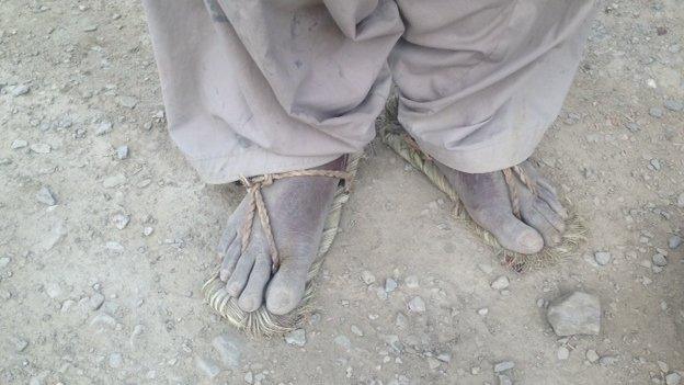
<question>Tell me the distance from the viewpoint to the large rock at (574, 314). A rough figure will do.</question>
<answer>106 cm from the camera.</answer>
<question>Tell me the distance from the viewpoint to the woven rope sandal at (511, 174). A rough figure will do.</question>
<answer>112 cm from the camera.</answer>
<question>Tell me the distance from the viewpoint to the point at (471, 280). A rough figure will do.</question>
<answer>110 cm from the camera.</answer>
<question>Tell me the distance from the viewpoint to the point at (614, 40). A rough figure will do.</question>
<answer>134 cm from the camera.</answer>
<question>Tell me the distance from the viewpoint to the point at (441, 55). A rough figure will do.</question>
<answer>104 cm from the camera.</answer>
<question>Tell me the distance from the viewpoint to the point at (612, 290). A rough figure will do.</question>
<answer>109 cm from the camera.</answer>
